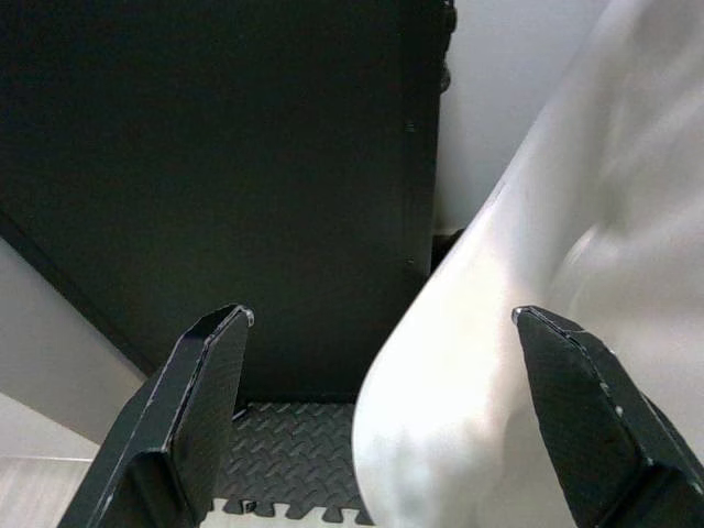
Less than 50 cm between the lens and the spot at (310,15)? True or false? True
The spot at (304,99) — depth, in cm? Somewhere near 33.0 cm.
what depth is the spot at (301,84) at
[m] About 0.321 m from the camera.
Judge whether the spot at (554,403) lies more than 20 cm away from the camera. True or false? False
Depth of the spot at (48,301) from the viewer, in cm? Its depth is about 53.1 cm.
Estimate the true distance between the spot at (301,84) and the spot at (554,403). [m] Around 0.289 m, point to point.
